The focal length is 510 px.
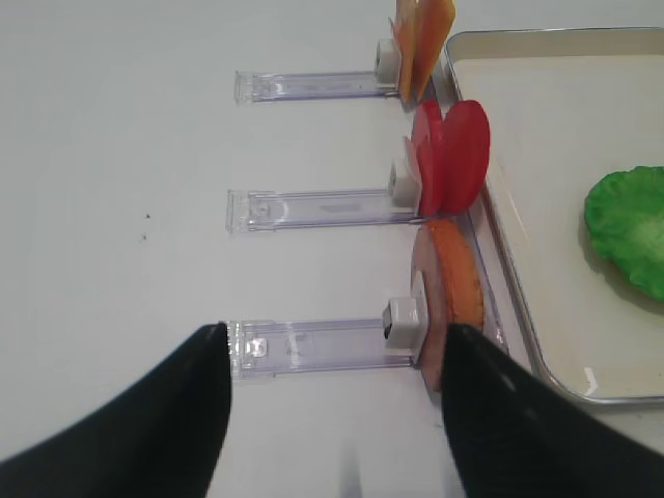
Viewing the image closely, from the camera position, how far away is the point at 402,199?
1.260ft

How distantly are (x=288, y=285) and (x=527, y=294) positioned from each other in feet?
0.55

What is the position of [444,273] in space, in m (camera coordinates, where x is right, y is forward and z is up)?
(0.057, 0.259, -0.024)

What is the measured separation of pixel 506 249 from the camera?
36.9 cm

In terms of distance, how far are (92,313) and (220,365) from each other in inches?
10.87

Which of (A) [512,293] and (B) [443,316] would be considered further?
(A) [512,293]

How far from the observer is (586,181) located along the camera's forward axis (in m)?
0.42

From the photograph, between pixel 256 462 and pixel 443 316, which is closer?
pixel 443 316

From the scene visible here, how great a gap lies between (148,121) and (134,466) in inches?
17.05

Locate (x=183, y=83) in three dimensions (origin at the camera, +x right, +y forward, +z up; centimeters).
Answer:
(-14.4, 49.0, 13.7)

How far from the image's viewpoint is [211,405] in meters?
0.10

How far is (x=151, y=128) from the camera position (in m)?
0.45

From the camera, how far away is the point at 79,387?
31.7cm

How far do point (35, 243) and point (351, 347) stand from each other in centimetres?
24.6

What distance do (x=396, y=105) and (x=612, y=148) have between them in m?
0.19

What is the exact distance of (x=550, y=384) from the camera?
0.32m

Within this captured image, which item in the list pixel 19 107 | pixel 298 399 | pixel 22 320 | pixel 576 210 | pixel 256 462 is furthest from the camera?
pixel 19 107

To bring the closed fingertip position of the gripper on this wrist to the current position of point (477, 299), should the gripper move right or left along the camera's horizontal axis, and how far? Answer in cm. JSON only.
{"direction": "right", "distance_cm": 7.0}

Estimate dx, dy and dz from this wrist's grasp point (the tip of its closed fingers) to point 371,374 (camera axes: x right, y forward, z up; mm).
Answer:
(24, 202, -66)

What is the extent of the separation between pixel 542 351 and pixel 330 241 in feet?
0.53

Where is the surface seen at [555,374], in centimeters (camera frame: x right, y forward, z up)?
(14.2, 32.6, -9.4)

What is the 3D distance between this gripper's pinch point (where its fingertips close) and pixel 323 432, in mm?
204

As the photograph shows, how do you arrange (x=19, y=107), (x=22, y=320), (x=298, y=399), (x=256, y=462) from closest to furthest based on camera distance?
(x=256, y=462), (x=298, y=399), (x=22, y=320), (x=19, y=107)

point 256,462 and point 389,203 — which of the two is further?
point 389,203

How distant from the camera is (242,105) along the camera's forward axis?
472mm

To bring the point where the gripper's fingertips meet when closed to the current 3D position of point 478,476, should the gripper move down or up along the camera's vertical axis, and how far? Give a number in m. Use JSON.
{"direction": "down", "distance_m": 0.019}

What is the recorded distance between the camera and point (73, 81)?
1.608 feet
